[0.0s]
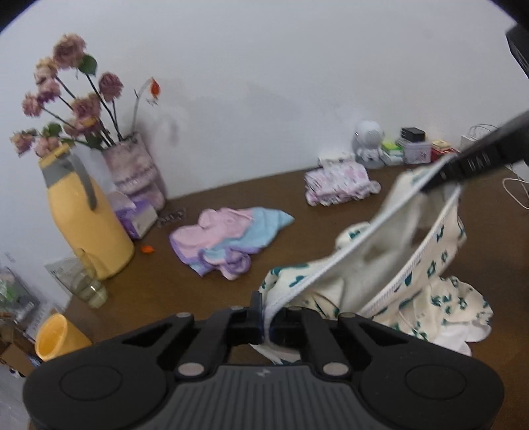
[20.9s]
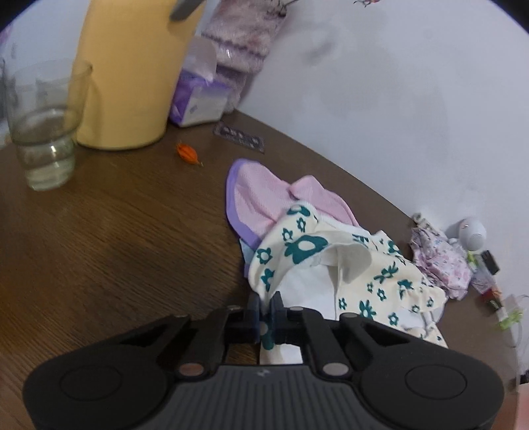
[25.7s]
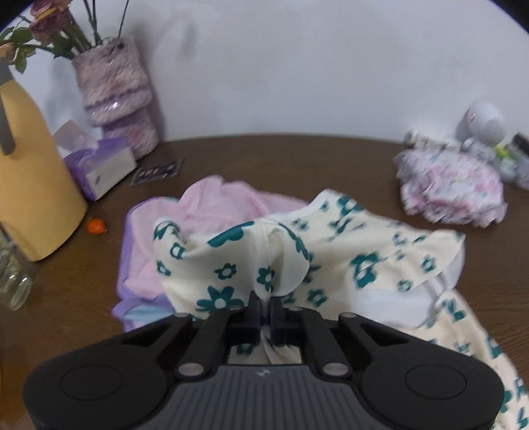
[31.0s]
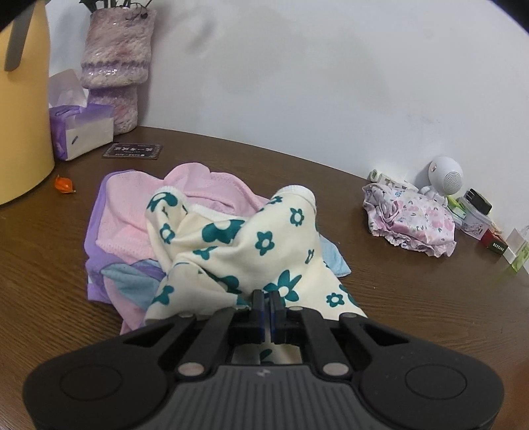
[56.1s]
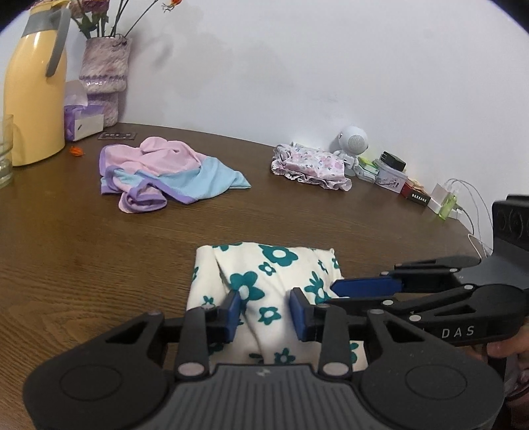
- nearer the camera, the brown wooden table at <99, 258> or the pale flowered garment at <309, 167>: The brown wooden table.
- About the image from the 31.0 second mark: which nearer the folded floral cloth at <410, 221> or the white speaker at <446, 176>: The folded floral cloth.
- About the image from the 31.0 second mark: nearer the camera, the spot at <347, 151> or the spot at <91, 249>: The spot at <91, 249>.
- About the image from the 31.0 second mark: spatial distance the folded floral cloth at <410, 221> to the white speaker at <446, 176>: 22.1 cm.
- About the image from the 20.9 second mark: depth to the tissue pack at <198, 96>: 29.7 cm.
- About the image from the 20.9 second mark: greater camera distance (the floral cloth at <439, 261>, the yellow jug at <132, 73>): The floral cloth.
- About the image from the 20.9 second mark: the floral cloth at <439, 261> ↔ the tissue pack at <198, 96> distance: 47.6 cm.
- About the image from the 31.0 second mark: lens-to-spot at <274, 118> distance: 42.6 cm.
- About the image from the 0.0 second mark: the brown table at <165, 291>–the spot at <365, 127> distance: 63.2 cm.
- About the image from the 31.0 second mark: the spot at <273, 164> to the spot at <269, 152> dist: 5.7 cm.
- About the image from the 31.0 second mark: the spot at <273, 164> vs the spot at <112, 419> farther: The spot at <273, 164>.
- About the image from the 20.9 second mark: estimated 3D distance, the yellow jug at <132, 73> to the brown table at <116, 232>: 15.8 cm.
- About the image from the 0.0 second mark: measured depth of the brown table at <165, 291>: 42.3 cm.
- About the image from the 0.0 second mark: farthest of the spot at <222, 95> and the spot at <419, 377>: The spot at <222, 95>.
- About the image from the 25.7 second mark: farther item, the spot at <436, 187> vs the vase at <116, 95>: The vase at <116, 95>.
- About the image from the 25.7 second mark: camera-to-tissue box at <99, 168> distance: 30.7 cm.
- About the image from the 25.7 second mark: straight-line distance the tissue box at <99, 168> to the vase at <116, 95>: 12.9 cm.
